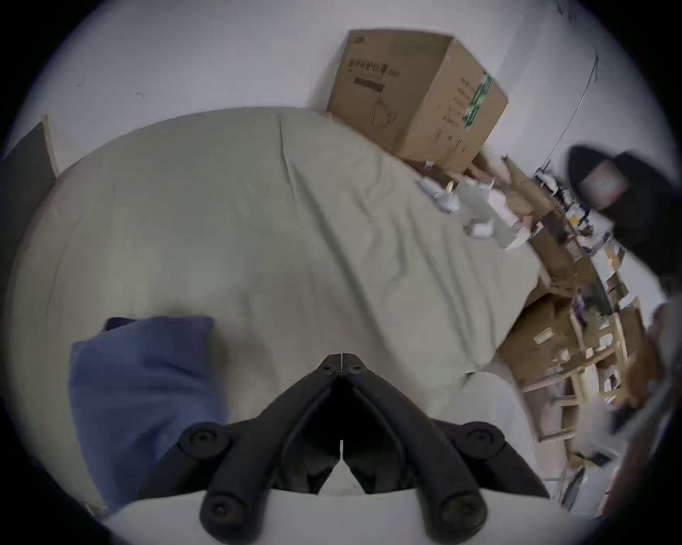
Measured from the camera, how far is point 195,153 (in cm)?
33.4

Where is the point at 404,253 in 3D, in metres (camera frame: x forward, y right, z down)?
(0.316, 0.102, -0.032)

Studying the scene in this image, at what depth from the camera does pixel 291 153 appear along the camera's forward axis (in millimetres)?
409

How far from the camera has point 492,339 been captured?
276mm

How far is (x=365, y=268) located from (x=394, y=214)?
0.537 feet

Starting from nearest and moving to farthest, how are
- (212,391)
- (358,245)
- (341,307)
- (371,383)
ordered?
(371,383), (212,391), (341,307), (358,245)

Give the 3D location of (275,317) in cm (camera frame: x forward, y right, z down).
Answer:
(20.2, -6.9, 4.6)

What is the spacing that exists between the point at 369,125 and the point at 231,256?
2.440ft

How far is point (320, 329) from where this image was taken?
0.210m

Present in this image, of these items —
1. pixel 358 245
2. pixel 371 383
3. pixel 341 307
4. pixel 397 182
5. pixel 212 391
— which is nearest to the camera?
pixel 371 383

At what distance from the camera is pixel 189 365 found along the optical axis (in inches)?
5.35

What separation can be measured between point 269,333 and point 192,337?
0.256ft

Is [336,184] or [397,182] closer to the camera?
[336,184]

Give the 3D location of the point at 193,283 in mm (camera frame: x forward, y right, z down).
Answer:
(190, -168, 12)

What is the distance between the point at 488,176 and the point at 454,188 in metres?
0.522

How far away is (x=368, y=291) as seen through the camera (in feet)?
0.833

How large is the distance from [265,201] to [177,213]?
14.5 cm

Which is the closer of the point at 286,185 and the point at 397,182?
the point at 286,185

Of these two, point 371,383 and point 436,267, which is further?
point 436,267

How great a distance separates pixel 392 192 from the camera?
16.79 inches

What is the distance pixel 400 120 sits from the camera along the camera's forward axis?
53.2 centimetres

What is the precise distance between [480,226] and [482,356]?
36.8cm

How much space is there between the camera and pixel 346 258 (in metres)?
0.273
